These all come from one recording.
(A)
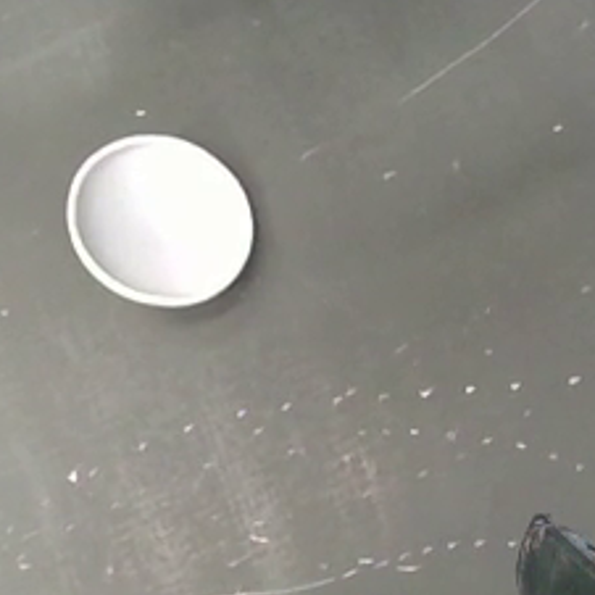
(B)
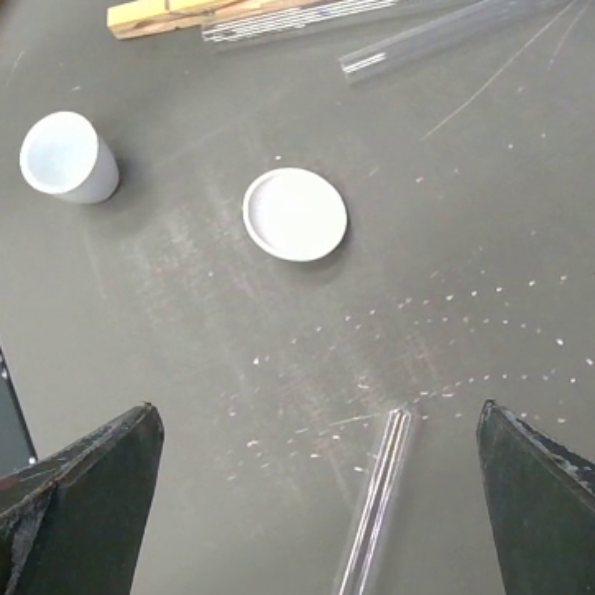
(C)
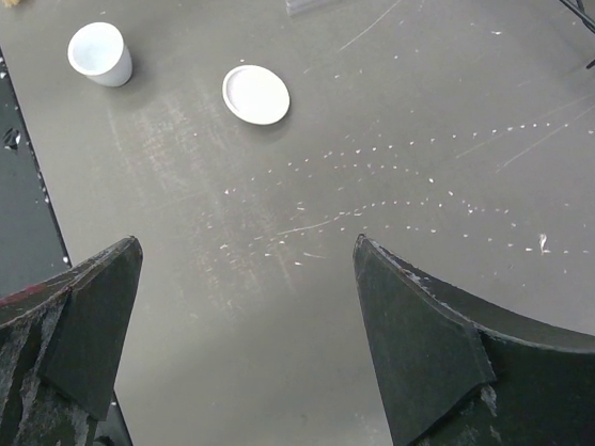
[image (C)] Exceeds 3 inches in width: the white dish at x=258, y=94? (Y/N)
N.
